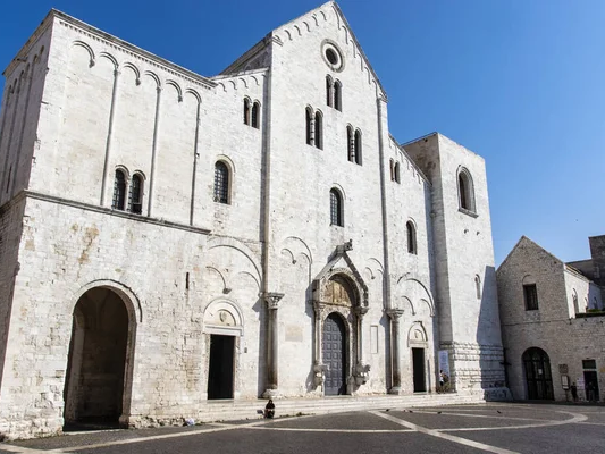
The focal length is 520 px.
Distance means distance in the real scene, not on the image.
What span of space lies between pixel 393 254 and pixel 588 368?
1198cm

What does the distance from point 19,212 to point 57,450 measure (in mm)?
6082

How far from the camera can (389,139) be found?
87.0 ft

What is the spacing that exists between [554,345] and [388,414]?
46.6 ft

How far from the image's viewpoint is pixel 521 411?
20.8 metres

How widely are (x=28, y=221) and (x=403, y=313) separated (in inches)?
651

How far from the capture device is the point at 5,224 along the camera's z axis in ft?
46.7

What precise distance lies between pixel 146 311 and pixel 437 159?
19236 millimetres

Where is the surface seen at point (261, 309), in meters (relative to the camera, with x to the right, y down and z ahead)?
(-1.48, 2.97, 18.86)

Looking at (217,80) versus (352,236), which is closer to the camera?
(217,80)

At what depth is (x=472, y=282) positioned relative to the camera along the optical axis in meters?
28.4

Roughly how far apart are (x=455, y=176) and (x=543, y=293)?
312 inches

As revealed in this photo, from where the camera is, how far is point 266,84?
69.9 ft

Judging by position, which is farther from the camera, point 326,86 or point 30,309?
point 326,86

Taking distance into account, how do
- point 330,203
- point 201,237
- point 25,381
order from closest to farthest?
point 25,381
point 201,237
point 330,203

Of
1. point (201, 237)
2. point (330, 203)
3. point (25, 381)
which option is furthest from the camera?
point (330, 203)

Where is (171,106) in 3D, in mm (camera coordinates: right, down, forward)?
(-4274, -3959, 17075)

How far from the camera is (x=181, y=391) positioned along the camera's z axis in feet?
49.0

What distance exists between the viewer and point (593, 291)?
33820mm

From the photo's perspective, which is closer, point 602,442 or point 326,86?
point 602,442

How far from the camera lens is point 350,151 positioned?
24.2 m

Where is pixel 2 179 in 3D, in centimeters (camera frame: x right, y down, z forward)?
(-906, -142, 1570)

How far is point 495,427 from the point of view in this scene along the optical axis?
1504cm
